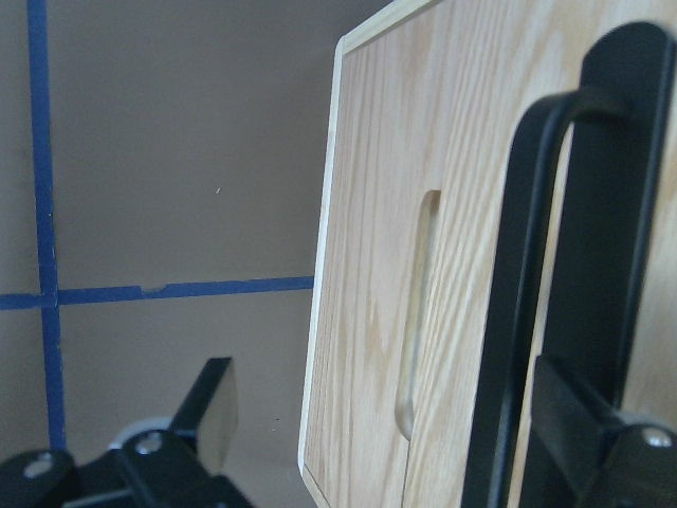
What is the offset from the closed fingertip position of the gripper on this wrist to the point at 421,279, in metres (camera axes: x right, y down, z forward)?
(0.024, -0.025, 0.079)

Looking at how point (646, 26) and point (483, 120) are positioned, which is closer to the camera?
point (646, 26)

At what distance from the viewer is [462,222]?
0.208 meters

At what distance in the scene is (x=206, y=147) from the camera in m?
0.336

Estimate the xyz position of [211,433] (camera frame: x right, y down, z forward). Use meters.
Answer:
(-0.033, 0.043, 0.119)

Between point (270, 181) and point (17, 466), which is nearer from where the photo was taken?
point (17, 466)

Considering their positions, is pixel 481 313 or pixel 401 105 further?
pixel 401 105

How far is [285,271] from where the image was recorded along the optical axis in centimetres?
37.1

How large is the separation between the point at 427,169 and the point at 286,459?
273mm

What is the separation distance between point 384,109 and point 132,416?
26.7cm

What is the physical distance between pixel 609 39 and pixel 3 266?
1.099ft

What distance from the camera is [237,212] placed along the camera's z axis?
13.81 inches

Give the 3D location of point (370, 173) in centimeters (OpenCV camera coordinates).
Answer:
(1.4, -4.7, 29.7)

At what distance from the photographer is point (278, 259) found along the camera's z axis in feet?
1.208

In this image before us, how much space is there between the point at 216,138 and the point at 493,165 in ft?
0.692

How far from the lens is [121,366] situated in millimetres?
337

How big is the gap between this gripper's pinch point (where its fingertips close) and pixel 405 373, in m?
0.090

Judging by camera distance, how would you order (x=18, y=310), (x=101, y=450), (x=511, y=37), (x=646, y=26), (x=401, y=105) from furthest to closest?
(x=101, y=450) > (x=18, y=310) > (x=401, y=105) > (x=511, y=37) > (x=646, y=26)

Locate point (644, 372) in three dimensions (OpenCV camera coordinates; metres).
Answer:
(0.080, 0.032, 0.132)

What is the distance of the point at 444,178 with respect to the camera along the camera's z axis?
0.724ft

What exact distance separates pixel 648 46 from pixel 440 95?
105 mm

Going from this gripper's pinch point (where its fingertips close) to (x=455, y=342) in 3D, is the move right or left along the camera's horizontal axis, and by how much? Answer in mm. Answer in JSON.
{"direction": "right", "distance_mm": 34}

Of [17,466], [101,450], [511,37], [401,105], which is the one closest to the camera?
[17,466]

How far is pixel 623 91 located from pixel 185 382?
32.2 centimetres

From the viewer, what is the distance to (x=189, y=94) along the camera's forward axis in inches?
12.89

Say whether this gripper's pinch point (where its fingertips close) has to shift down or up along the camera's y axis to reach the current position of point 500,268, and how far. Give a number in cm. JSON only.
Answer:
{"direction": "up", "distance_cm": 3.4}

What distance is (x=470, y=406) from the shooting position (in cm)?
20.0
